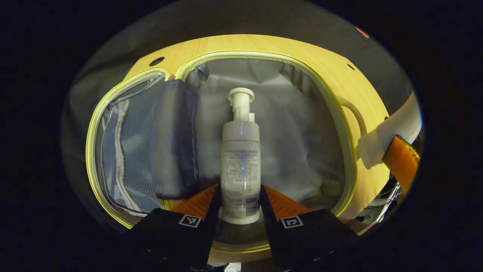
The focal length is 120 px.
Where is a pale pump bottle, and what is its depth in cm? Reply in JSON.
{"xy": [240, 144], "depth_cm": 11.4}
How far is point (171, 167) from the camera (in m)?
0.10
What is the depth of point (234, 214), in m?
0.10
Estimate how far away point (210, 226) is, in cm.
6.1
